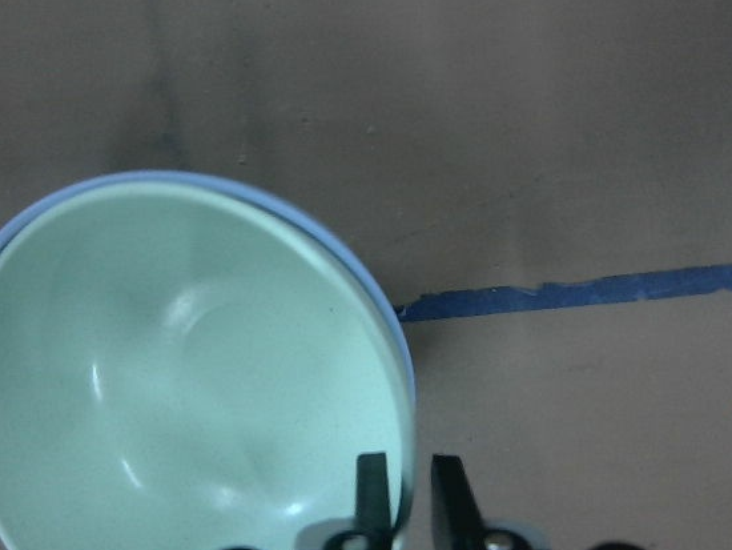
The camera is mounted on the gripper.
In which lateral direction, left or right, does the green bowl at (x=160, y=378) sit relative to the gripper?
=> left
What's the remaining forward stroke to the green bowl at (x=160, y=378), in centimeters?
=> 5.8cm
